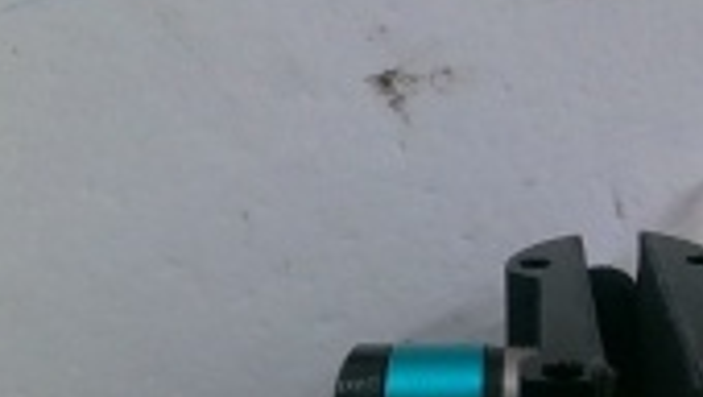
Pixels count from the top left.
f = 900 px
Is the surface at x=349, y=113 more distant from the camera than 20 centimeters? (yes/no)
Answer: No.
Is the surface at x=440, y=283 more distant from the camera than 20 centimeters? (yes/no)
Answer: No.
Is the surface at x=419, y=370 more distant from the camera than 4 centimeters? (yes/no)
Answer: Yes.
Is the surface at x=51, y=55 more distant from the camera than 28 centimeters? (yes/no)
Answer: No.
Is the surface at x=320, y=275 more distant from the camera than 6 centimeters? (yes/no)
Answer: Yes.
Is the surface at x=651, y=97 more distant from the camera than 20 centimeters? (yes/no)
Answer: No.
